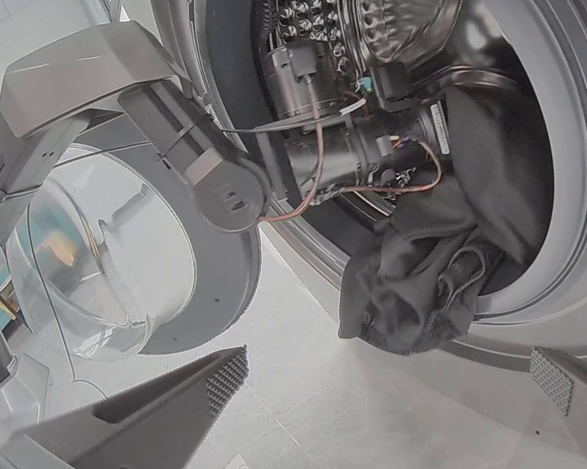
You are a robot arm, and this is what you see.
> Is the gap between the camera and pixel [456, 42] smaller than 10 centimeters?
nope
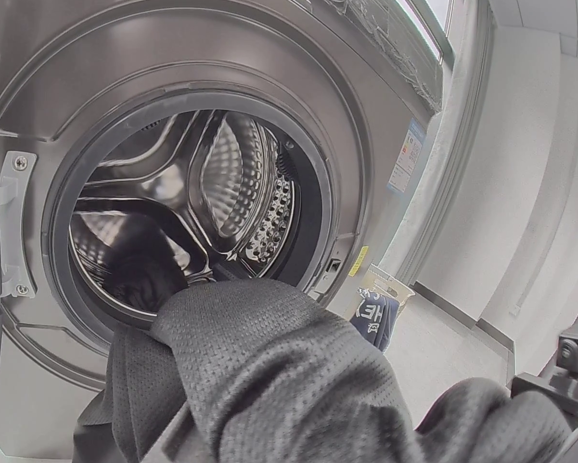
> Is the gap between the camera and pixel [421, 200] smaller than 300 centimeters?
yep
